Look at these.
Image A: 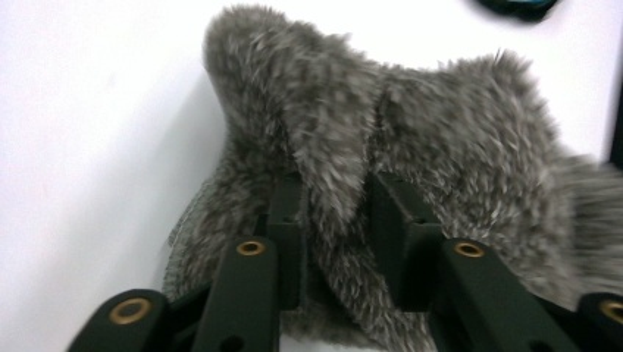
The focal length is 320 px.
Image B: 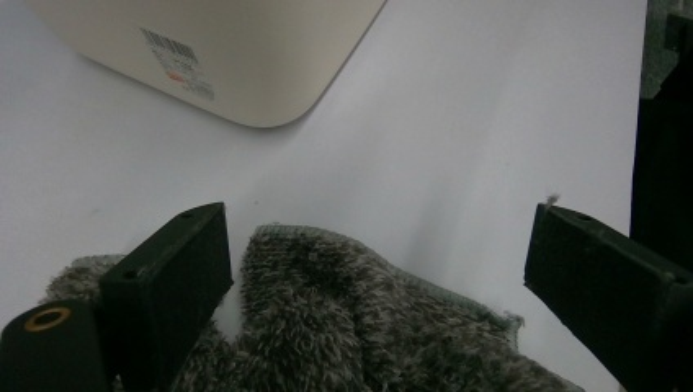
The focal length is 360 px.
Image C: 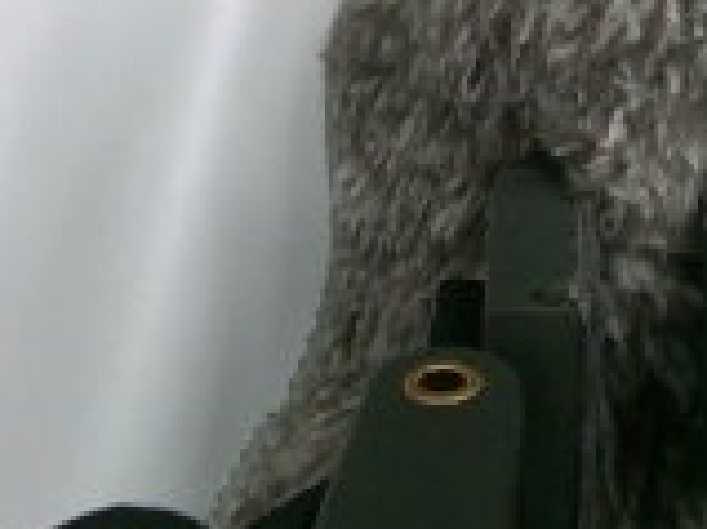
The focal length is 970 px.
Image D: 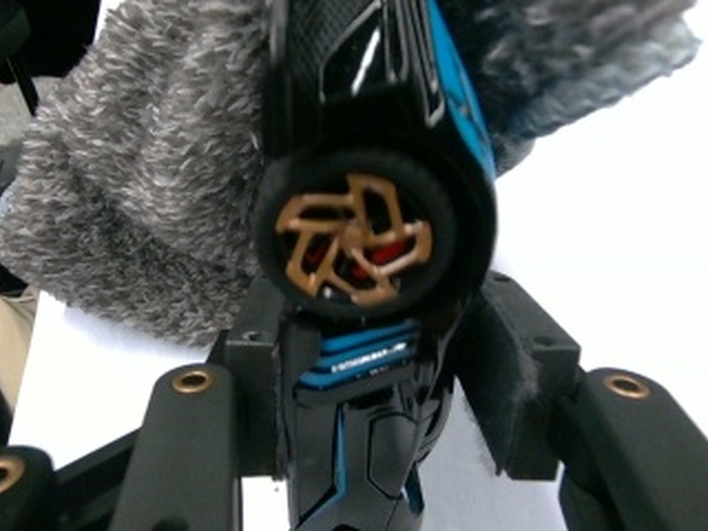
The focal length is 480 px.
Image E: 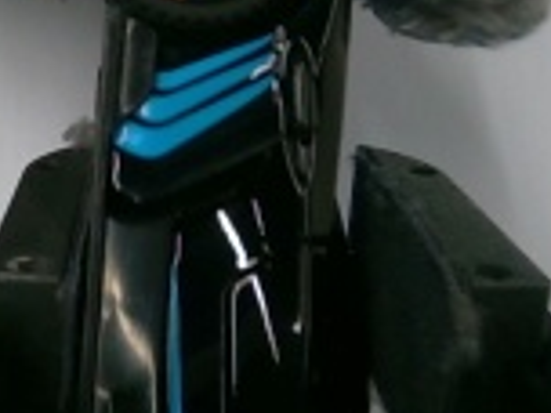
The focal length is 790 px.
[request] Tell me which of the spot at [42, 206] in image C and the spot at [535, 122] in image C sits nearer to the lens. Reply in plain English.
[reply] It looks like the spot at [535, 122] in image C is nearer.
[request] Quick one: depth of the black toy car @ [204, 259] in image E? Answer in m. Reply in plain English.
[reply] I'd estimate 0.080 m.
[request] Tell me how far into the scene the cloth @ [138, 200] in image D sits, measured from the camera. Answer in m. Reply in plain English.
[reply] Somewhere near 0.149 m.
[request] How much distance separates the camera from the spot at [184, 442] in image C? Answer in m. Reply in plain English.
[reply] Roughly 0.255 m from the viewpoint.
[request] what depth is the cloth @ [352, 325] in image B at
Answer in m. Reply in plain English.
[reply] That's 0.114 m.
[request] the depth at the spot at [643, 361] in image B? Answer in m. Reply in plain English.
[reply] About 0.068 m from the camera.
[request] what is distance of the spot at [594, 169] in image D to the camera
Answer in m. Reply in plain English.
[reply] I'd estimate 0.247 m.
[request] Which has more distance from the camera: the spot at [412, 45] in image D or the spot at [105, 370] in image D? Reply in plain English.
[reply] Looks like the spot at [105, 370] in image D.
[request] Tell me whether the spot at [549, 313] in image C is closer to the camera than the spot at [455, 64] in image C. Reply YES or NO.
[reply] YES
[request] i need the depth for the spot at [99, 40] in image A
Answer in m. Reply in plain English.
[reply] 0.149 m from the camera.
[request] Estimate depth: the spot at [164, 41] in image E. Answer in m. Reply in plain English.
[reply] It's about 0.082 m away.
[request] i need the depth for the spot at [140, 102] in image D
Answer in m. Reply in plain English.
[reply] Somewhere near 0.139 m.
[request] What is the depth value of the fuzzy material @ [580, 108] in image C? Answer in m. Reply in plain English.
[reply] 0.097 m or so.
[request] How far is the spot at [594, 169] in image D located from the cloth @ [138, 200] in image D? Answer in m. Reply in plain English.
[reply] My estimate is 0.215 m.
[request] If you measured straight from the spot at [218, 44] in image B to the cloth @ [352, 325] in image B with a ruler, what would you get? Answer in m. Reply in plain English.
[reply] They're about 0.114 m apart.
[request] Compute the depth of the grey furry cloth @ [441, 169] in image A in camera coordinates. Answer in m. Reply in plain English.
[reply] Estimated at 0.106 m.
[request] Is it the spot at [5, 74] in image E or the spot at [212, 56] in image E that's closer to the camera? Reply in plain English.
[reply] The spot at [212, 56] in image E, by the look of it.
